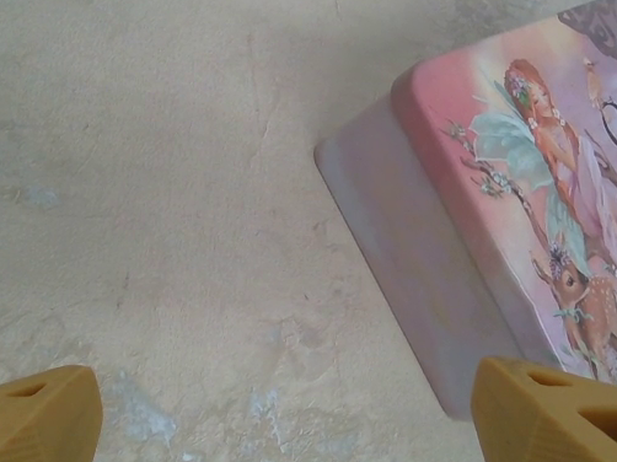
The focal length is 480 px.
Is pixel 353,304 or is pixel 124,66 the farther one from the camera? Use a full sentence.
Between pixel 353,304 and pixel 124,66, the object deeper in the scene is pixel 353,304.
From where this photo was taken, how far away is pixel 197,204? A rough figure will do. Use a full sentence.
The distance between the camera and pixel 197,204 comes out to 0.23m.
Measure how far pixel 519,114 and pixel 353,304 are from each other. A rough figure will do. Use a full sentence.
Taking depth into account, pixel 519,114 and pixel 353,304 are 0.12m apart.
